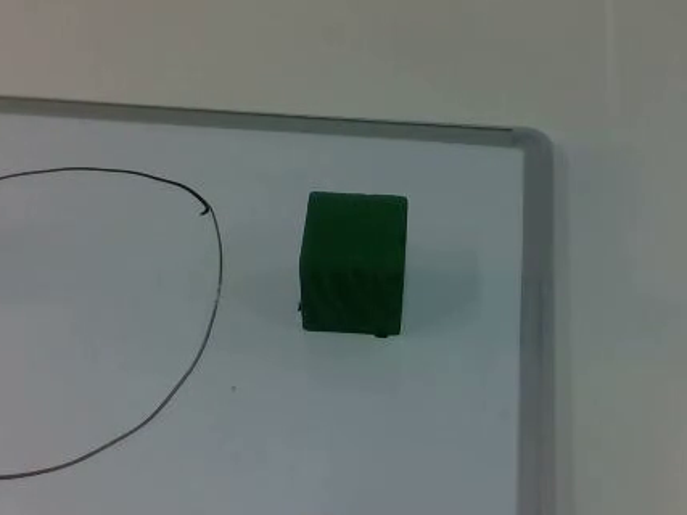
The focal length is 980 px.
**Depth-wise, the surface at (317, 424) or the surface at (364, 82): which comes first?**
surface at (317, 424)

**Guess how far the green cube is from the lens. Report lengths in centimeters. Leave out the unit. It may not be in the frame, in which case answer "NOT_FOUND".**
44.8

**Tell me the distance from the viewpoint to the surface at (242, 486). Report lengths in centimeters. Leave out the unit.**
42.4

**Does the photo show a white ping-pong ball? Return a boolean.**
False

